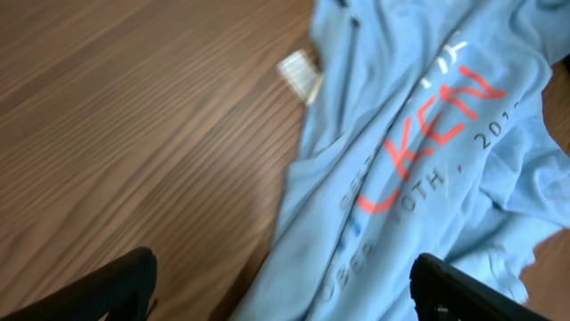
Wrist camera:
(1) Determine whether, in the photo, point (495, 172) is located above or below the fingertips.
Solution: above
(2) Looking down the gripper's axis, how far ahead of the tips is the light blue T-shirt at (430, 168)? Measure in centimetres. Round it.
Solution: 17
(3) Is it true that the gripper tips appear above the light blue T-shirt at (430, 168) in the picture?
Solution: no
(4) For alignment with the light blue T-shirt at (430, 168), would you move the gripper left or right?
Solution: right
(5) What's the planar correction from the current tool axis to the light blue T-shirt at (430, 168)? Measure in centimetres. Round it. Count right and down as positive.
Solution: 14, 5
